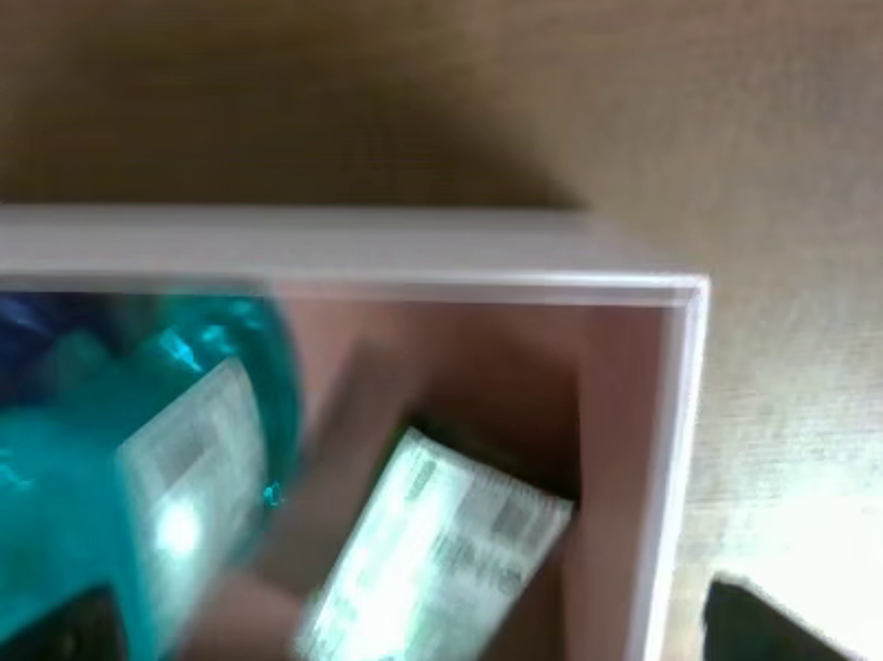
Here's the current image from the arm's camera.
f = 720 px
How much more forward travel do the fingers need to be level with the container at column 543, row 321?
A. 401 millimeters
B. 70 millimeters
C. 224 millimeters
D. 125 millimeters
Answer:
D. 125 millimeters
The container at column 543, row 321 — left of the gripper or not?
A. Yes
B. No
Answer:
B. No
